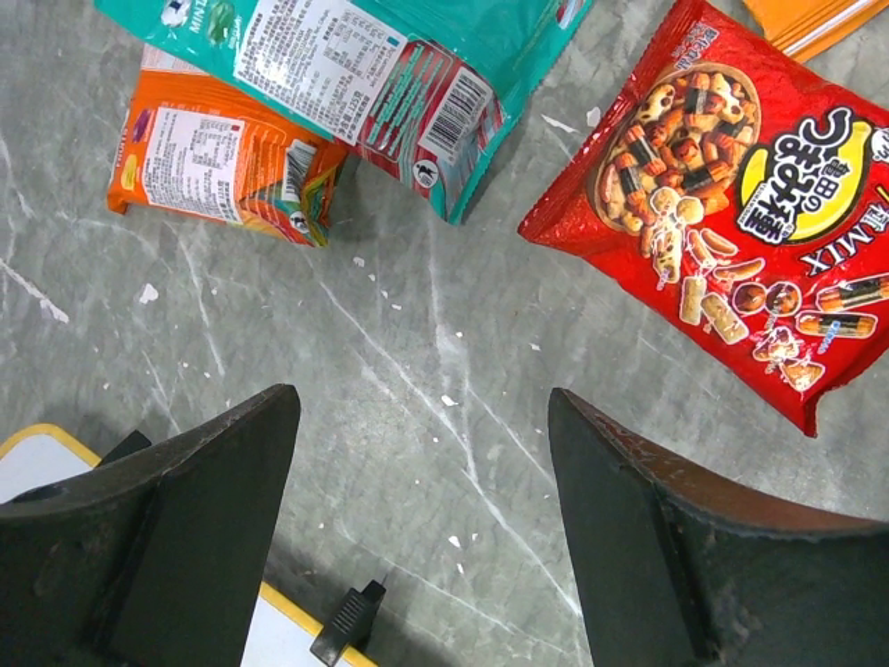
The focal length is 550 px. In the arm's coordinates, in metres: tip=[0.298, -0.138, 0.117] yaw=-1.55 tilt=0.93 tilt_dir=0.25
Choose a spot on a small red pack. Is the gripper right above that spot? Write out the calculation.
Small red pack: pixel (727, 191)
Going straight down, the gripper lands at: (516, 383)
Offset right in the picture ≈ 0.084 m
Offset up in the picture ≈ 0.073 m
Picture right, in the arm's axes = (cos(yaw), sin(yaw)) = (cos(-1.55), sin(-1.55)) = (0.021, -1.000)
Picture up, in the arm's axes = (-sin(yaw), cos(yaw)) = (1.000, 0.021)
Move = offset right × picture right + offset up × picture up = 0.084 × (0.021, -1.000) + 0.073 × (1.000, 0.021) = (0.075, -0.082) m
Goal = tip + move = (0.298, -0.138) + (0.075, -0.082) = (0.373, -0.220) m
Distance to move = √(0.075² + (-0.082)²) = 0.111 m
Lined up (within 0.02 m)? 0.111 ≥ 0.02, so no
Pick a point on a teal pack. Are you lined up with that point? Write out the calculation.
Teal pack: pixel (421, 84)
Going straight down, the gripper lands at: (516, 383)
Offset right in the picture ≈ -0.031 m
Offset up in the picture ≈ 0.125 m
Picture right, in the arm's axes = (cos(yaw), sin(yaw)) = (cos(-1.55), sin(-1.55)) = (0.021, -1.000)
Picture up, in the arm's axes = (-sin(yaw), cos(yaw)) = (1.000, 0.021)
Move = offset right × picture right + offset up × picture up = -0.031 × (0.021, -1.000) + 0.125 × (1.000, 0.021) = (0.124, 0.034) m
Goal = tip + move = (0.298, -0.138) + (0.124, 0.034) = (0.422, -0.104) m
Distance to move = √(0.124² + 0.034²) = 0.129 m
Lined up (within 0.02 m)? 0.129 ≥ 0.02, so no
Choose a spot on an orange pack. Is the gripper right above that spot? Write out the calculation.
Orange pack: pixel (209, 153)
Going straight down, the gripper lands at: (516, 383)
Offset right in the picture ≈ -0.134 m
Offset up in the picture ≈ 0.106 m
Picture right, in the arm's axes = (cos(yaw), sin(yaw)) = (cos(-1.55), sin(-1.55)) = (0.021, -1.000)
Picture up, in the arm's axes = (-sin(yaw), cos(yaw)) = (1.000, 0.021)
Move = offset right × picture right + offset up × picture up = -0.134 × (0.021, -1.000) + 0.106 × (1.000, 0.021) = (0.103, 0.136) m
Goal = tip + move = (0.298, -0.138) + (0.103, 0.136) = (0.401, -0.002) m
Distance to move = √(0.103² + 0.136²) = 0.171 m
Lined up (within 0.02 m)? 0.171 ≥ 0.02, so no
